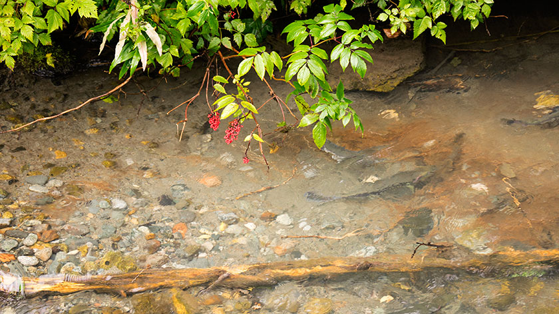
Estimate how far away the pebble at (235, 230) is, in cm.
696.0
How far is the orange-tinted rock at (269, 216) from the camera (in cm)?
701.9
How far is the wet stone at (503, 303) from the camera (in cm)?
655.7
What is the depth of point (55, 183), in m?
7.130
